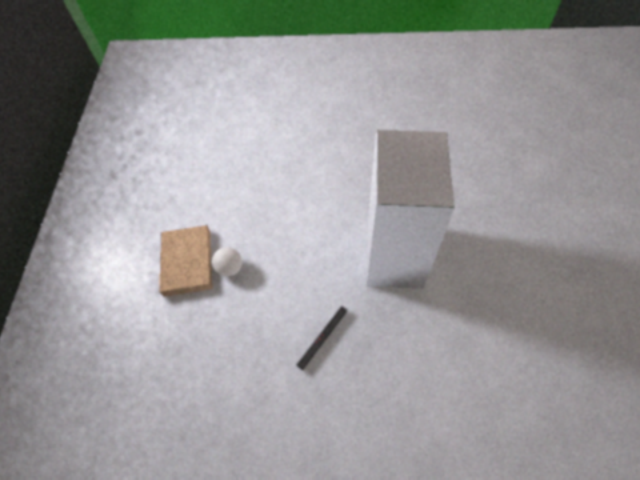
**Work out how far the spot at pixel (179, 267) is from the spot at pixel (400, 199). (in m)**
0.358

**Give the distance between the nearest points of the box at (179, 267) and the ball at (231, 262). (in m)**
0.007

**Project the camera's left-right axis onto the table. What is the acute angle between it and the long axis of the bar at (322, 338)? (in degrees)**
53

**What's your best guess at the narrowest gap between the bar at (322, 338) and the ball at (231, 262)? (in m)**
0.154

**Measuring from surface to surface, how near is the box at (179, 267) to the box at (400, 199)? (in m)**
0.228

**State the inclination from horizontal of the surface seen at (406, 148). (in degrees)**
0

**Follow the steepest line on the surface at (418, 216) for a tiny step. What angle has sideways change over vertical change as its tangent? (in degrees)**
0

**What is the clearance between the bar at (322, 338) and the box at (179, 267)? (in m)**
0.172

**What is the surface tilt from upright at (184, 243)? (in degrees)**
90

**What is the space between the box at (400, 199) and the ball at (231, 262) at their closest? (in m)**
0.186

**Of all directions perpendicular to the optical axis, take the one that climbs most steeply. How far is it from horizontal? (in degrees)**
31

